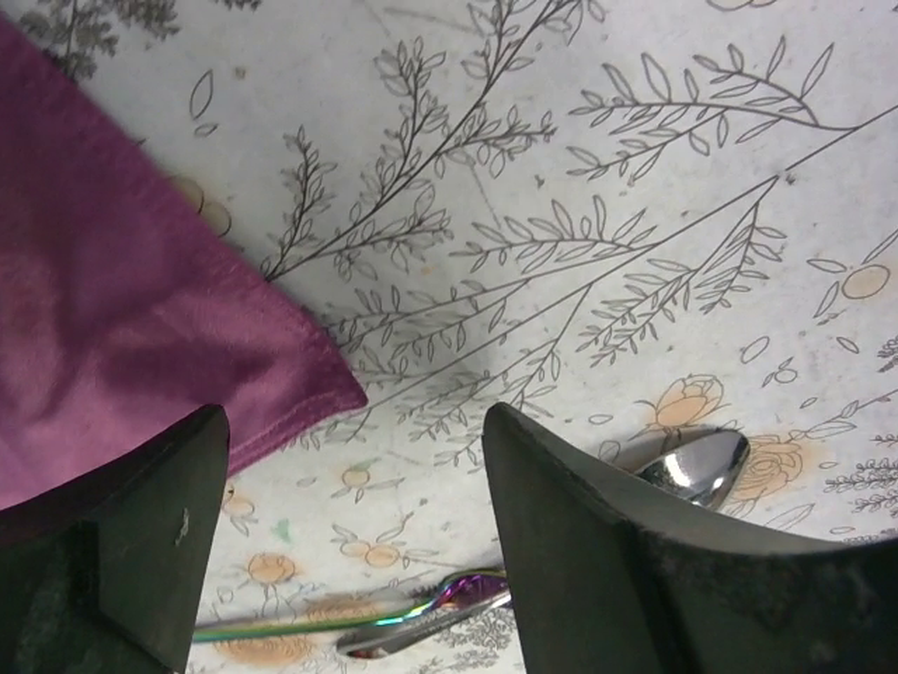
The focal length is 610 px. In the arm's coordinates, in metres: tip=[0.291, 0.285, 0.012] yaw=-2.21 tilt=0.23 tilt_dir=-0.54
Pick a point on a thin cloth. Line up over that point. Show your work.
Thin cloth: at (13, 309)
Where the gripper would land: (356, 397)
Gap right in the picture ≈ -0.079 m
Gap up in the picture ≈ 0.027 m
Picture right, in the arm's axes = (cos(yaw), sin(yaw)) = (cos(-2.21), sin(-2.21)) = (-0.597, -0.803)
Picture up, in the arm's axes = (-sin(yaw), cos(yaw)) = (0.803, -0.597)
Move = gap right · picture right + gap up · picture up = -0.079 · (-0.597, -0.803) + 0.027 · (0.803, -0.597) = (0.069, 0.047) m
New position = tip + move = (0.291, 0.285) + (0.069, 0.047) = (0.360, 0.332) m
Distance to move = √(0.069² + 0.047²) = 0.083 m
Lined up before the move (within 0.02 m)? 0.083 ≥ 0.02, so no
